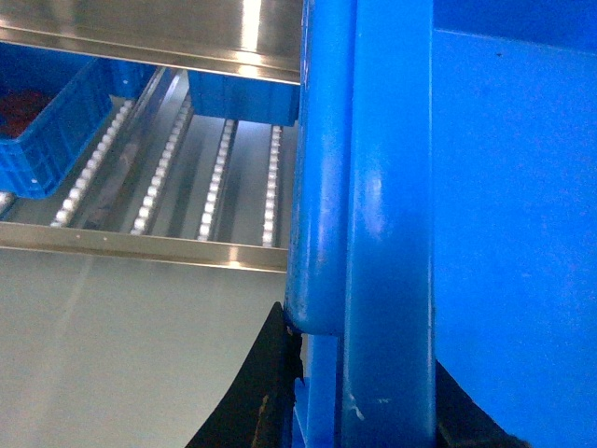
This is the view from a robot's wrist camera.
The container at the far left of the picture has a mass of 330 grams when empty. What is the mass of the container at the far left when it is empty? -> Its mass when empty is 330 grams.
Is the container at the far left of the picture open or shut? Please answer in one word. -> Open
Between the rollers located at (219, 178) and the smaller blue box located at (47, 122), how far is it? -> Roughly 39.4 centimetres in a straight line.
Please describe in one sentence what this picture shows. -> A black gripper is positioned at a large, smooth blue object, with metal rails and a smaller blue container holding something reddish-brown in the background.
